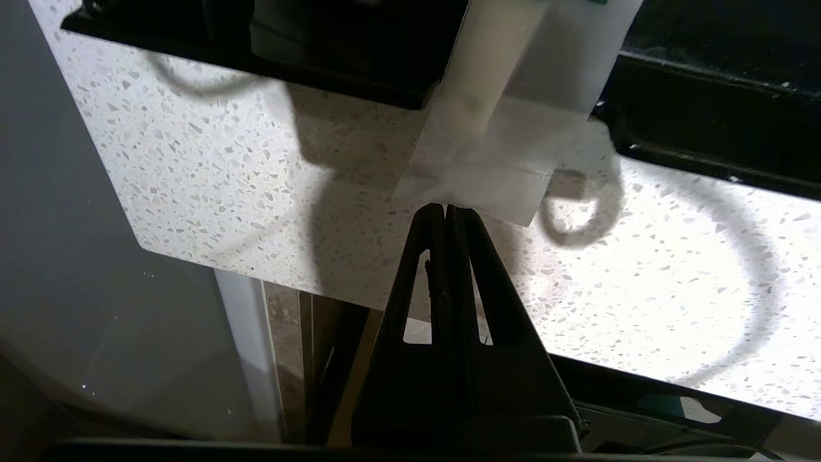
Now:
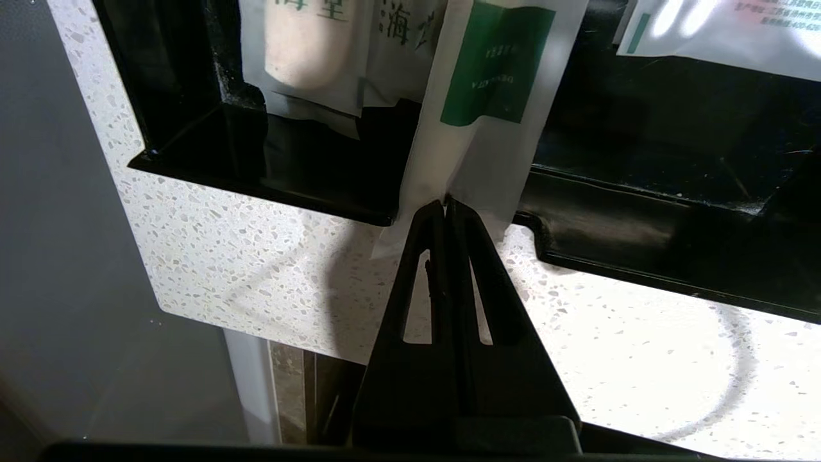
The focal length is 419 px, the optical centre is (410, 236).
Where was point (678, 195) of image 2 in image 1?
[784, 85]
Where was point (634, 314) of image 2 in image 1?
[685, 246]
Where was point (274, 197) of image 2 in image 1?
[266, 74]
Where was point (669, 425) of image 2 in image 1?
[698, 369]
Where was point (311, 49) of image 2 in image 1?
out of view
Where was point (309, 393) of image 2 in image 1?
[306, 343]
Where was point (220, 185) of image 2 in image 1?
[193, 57]
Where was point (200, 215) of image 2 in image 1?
[177, 130]
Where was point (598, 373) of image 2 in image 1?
[632, 314]
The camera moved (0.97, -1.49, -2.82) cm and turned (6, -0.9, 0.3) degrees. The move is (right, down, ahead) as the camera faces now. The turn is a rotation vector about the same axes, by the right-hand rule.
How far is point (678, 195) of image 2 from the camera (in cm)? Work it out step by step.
Same point in image 1: (784, 85)
Lens distortion: small
With the camera's turn undone = (784, 85) rotated by (-6, 0.9, -0.3) degrees = (783, 129)
Shift in x = 783 - 678 = 105 px
Pixels from centre = 783 - 410 = 373 px
Depth = (focal length * move right - pixels from centre * move ahead) / shift = (419 * 0.97 - 373 * (-2.82)) / 105 = (406.43 - (-1051.86)) / 105 = 1458.29 / 105 = 13.9 cm
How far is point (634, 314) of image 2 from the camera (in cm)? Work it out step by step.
Same point in image 1: (685, 246)
Lens distortion: small
With the camera's turn undone = (685, 246) rotated by (-6, 0.9, -0.3) degrees = (697, 289)
Shift in x = 697 - 634 = 63 px
Pixels from centre = 697 - 410 = 287 px
Depth = (focal length * move right - pixels from centre * move ahead) / shift = (419 * 0.97 - 287 * (-2.82)) / 63 = (406.43 - (-809.34)) / 63 = 1215.77 / 63 = 19.3 cm
